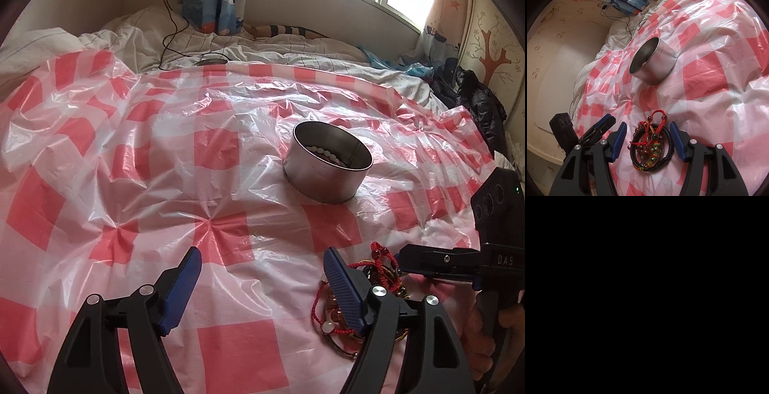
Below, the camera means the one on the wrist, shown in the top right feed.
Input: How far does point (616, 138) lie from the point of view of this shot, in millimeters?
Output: Around 88 millimeters.
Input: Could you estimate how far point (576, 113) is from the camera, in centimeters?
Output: Around 40.5 centimeters.
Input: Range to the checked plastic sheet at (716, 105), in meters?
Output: Around 0.080 meters.
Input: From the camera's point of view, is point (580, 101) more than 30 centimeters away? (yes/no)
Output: Yes.
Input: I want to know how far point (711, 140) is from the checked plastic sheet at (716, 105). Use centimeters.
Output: Around 3.7 centimeters.
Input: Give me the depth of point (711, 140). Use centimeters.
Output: Around 7.3 centimeters.
